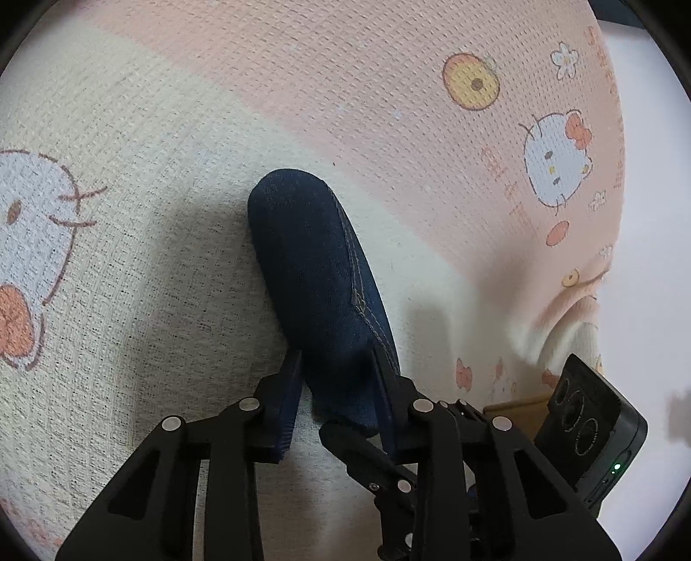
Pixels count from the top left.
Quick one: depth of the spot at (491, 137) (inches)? 8.5 inches.
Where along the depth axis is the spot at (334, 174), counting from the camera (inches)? 8.3 inches.
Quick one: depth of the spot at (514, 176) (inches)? 10.2 inches.
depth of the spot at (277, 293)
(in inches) 4.7 inches.
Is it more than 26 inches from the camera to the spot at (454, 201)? No.
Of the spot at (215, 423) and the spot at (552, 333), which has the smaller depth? The spot at (215, 423).
